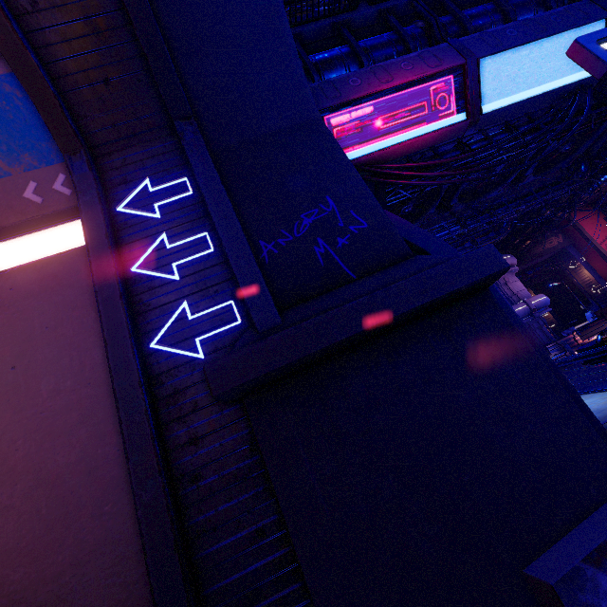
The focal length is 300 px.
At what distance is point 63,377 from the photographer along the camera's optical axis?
16.4 ft

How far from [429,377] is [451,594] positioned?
2.22m

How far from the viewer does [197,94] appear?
20.3 ft

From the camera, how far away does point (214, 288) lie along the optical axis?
500cm

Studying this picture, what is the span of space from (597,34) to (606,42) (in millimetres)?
234

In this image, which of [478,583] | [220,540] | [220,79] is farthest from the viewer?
[220,79]

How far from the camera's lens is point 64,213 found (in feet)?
20.1

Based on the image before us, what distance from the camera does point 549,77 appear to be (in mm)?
9078

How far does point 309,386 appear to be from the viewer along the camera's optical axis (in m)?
4.01

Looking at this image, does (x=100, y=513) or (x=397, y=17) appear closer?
(x=100, y=513)

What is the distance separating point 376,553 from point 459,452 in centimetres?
148

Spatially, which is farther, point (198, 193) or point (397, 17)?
point (397, 17)

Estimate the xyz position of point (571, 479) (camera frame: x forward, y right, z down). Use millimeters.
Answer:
(3545, 3130, 2055)

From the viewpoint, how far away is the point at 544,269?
42.0 metres

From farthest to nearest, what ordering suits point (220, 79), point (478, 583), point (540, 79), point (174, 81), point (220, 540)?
1. point (540, 79)
2. point (220, 79)
3. point (174, 81)
4. point (220, 540)
5. point (478, 583)

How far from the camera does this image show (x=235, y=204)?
574 centimetres

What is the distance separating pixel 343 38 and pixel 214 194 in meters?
7.81

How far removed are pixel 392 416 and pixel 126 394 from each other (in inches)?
141

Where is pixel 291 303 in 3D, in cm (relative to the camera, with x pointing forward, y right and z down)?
(495, -19, 1)

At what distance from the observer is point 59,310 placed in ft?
17.9

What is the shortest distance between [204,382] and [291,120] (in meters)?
5.61

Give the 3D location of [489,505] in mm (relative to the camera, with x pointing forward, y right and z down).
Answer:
(3465, 2128, 2301)
